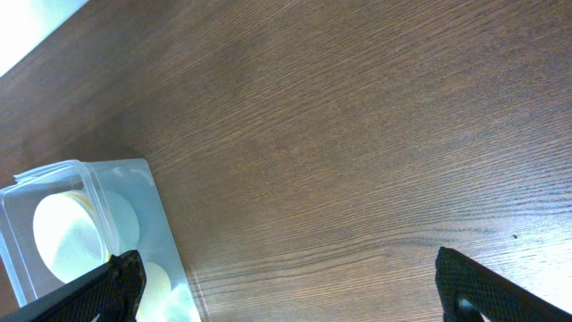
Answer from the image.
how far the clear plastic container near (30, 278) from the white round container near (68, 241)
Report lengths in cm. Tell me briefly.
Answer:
approx 7.7 cm
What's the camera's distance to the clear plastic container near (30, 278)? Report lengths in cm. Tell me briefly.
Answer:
Roughly 36.9 cm.
